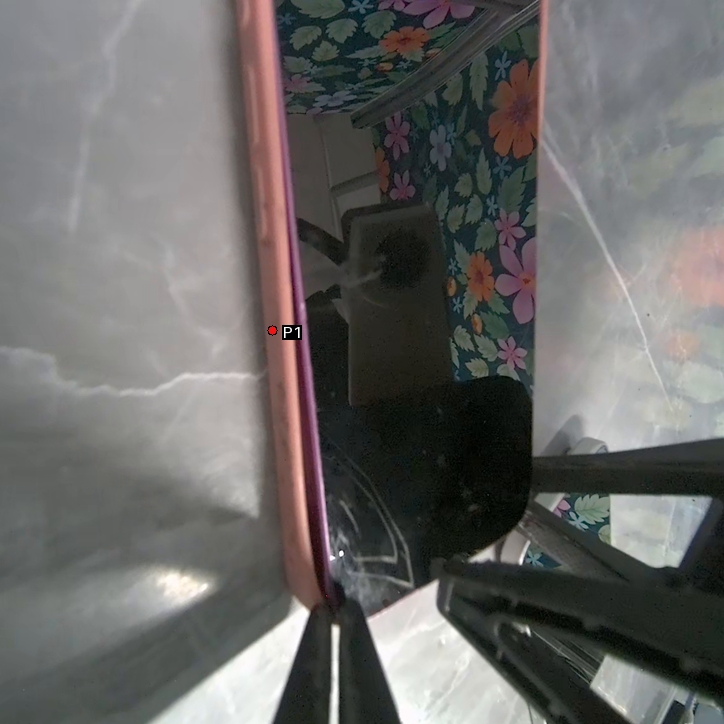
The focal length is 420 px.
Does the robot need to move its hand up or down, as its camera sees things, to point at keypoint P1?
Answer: up
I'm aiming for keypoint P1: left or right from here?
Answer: left
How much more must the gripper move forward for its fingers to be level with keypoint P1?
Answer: 1.8 cm
